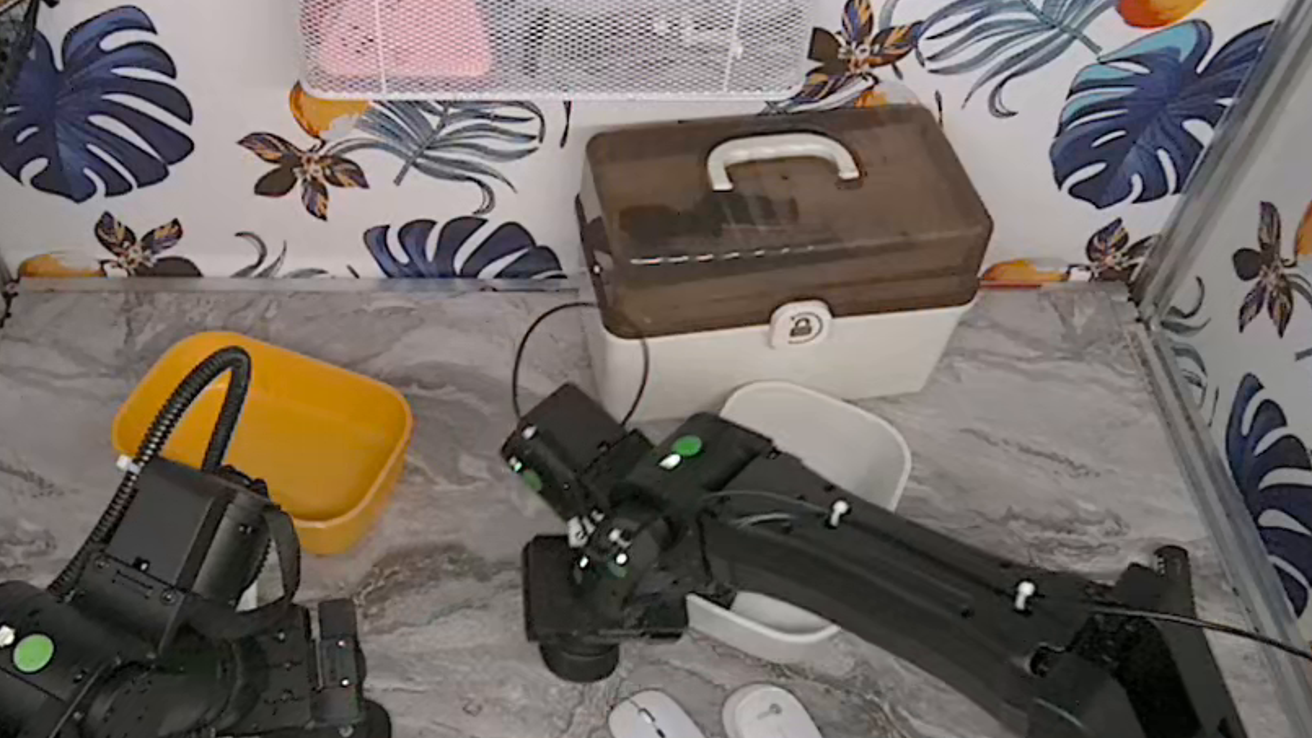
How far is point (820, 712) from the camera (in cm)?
94.1
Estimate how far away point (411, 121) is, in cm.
112.5
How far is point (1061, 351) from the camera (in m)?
1.180
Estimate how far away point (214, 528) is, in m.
0.552
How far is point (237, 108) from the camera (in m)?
1.117
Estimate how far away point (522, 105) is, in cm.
111.3
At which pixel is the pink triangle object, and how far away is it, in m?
(414, 18), 0.887 m
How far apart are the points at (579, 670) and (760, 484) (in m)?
0.292
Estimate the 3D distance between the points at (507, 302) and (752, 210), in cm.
32.1
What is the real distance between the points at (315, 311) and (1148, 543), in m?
0.792
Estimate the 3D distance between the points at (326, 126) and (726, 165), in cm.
37.2
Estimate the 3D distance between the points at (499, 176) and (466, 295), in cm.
13.2
